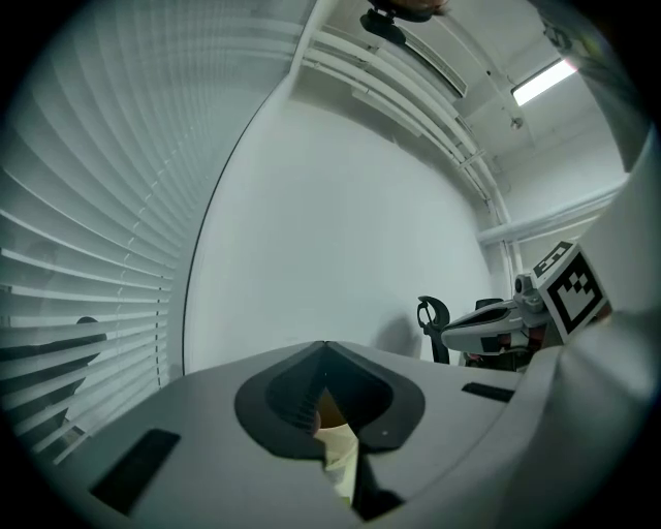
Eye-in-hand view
> Which sits closer to the camera, the surface at (301,123) or the surface at (452,344), in this frame?
surface at (452,344)
> How far do you reckon the surface at (357,178) is from the surface at (301,123), in millimeters? Digits only.
596
> The surface at (388,160) is how far from the camera, in millimeters? Digits only.
1218
> What's the camera's distance to the surface at (357,178), in millimeters? Digits only.
984
> Is the surface at (442,229) or is the surface at (281,311) the farther one from the camera?
surface at (442,229)
> From where this photo was taken, how far away is the surface at (360,280), in millimeters? Digits only.
821
